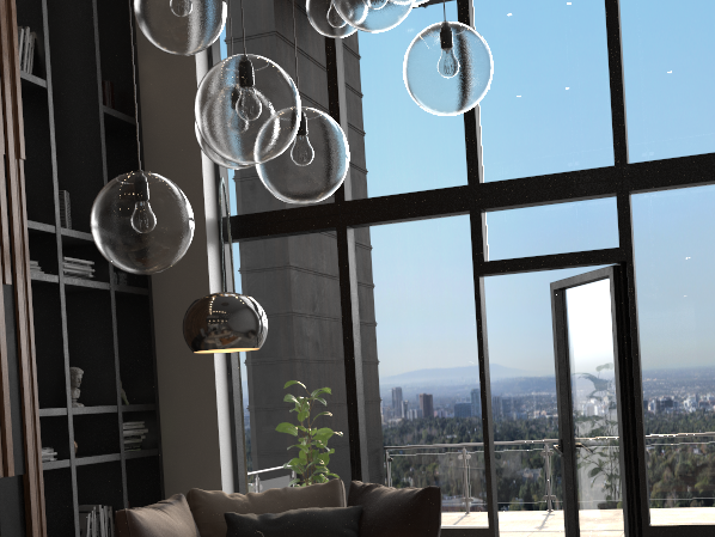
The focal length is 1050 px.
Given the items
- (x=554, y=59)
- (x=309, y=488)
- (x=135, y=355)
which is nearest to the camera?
(x=309, y=488)

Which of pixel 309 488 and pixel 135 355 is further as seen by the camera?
pixel 135 355

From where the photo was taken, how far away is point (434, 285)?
6.49m

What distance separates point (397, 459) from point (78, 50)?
319 centimetres

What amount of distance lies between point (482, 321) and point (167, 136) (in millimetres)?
2371

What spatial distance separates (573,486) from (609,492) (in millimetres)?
473

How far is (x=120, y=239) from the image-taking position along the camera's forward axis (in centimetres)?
238

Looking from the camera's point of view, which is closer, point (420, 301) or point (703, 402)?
point (703, 402)

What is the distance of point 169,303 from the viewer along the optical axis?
6.80 meters

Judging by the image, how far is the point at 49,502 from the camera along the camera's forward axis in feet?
19.1

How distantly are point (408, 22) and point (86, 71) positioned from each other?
6.54ft

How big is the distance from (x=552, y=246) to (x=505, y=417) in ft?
59.1

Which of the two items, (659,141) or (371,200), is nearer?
(659,141)

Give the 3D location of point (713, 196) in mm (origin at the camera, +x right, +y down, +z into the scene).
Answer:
(1995, -393, 5980)

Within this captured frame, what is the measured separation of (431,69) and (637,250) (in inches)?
144

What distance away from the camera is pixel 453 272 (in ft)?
21.2

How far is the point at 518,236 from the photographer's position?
6.33 m

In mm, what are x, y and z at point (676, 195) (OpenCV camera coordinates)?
(1808, -404, 6051)

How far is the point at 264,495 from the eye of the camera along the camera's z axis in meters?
5.03

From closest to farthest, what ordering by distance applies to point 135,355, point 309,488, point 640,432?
point 309,488, point 640,432, point 135,355

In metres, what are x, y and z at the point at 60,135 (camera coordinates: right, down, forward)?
(-1.83, -0.81, 6.62)

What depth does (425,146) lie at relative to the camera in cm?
659

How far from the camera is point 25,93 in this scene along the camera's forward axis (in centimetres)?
611
